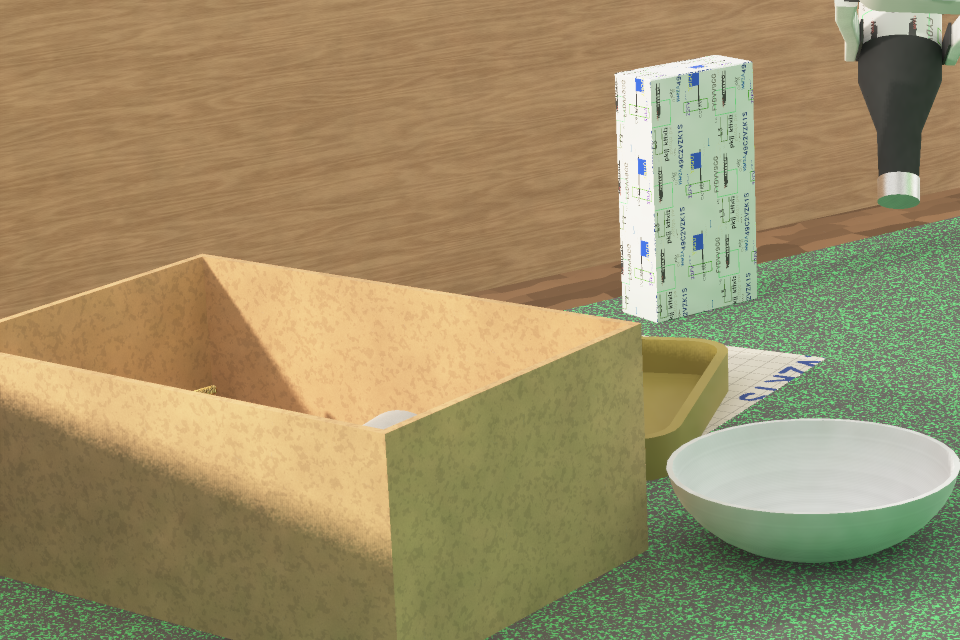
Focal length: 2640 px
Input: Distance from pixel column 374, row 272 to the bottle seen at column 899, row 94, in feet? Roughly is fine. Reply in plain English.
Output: About 10 ft, straight-line.
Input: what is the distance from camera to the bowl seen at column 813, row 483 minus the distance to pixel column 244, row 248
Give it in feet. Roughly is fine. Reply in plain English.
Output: My estimate is -11 ft.
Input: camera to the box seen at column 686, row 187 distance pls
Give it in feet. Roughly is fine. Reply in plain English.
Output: I'd say 6 ft.
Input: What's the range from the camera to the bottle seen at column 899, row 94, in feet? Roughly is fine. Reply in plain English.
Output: It's about 6 ft away.
